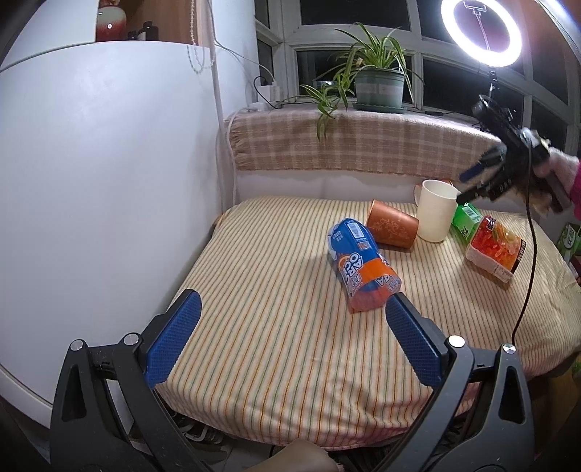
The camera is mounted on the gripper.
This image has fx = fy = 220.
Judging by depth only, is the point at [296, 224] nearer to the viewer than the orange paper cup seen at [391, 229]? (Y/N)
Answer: N
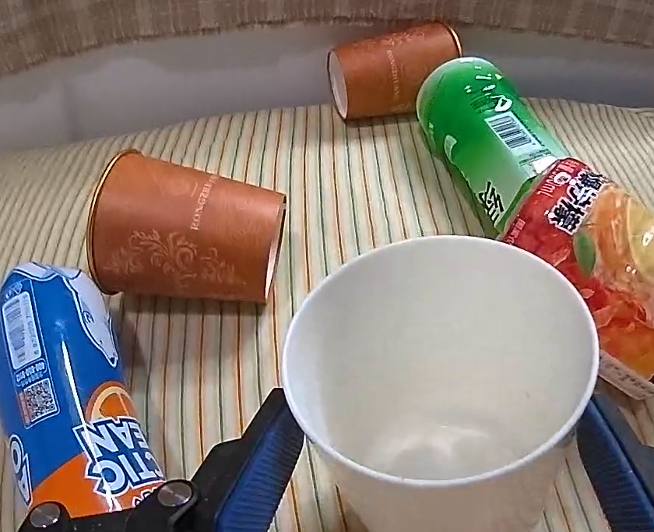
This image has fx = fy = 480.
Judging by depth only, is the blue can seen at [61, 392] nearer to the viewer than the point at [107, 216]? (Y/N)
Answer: Y
